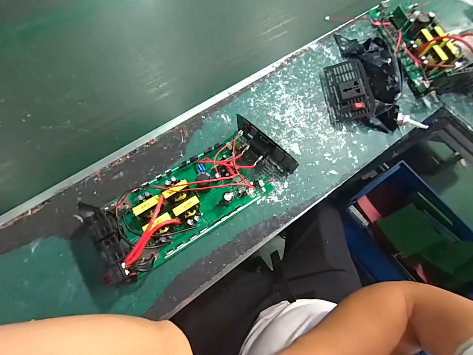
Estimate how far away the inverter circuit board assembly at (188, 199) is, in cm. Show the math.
Edges: (96, 247), (279, 145)
True span ~ 34.2 cm
Span in pixels = sqrt((279 - 96)**2 + (247 - 145)**2) = 210 px
Focal length ~ 220 px
Depth = focal length * true span / span in pixels = 220 * 34.2 / 210 = 35.8 cm
